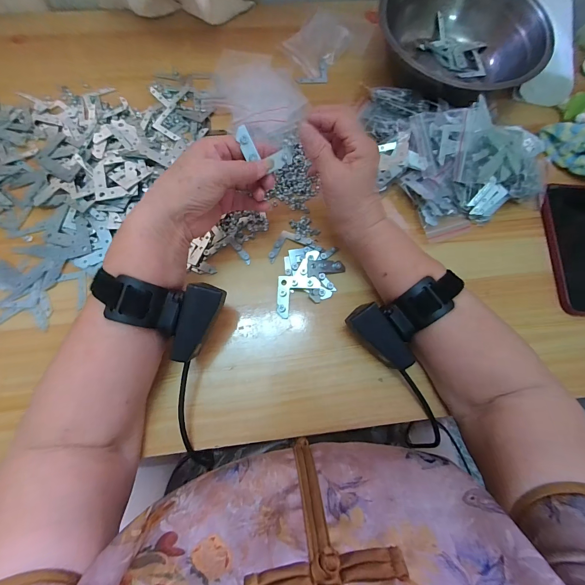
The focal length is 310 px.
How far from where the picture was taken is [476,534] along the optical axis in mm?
170

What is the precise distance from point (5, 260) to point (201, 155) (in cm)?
26.9

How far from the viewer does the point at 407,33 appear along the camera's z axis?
0.433 meters

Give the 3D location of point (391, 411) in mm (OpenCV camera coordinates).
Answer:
(102, 122, 313)

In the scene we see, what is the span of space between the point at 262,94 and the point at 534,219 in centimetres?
37.8

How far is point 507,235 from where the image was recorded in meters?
0.372

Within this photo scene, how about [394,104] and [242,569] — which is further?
[394,104]

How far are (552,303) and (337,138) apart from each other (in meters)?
0.308

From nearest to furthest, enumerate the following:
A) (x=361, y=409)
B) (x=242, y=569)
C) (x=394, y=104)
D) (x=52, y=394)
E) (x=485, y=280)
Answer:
(x=242, y=569) → (x=52, y=394) → (x=361, y=409) → (x=485, y=280) → (x=394, y=104)

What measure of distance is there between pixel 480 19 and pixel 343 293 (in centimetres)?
46.1

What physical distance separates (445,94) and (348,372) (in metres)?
0.354

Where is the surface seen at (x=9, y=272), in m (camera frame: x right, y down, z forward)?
(-0.308, -0.021, 0.333)

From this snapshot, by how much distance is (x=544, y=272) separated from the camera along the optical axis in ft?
1.179

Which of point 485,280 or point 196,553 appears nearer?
point 196,553

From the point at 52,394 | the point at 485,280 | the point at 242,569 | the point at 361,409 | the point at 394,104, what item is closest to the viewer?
the point at 242,569

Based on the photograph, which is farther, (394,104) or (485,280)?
(394,104)

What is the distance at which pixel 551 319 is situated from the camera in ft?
1.120

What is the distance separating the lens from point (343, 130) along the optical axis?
272mm

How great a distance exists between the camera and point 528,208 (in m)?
0.382

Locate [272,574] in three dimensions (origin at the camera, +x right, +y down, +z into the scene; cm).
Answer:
(-1.0, 15.0, 16.2)

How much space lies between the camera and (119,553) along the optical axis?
0.628ft

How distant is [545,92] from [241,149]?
16.89 inches

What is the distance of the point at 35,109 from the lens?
39.4cm
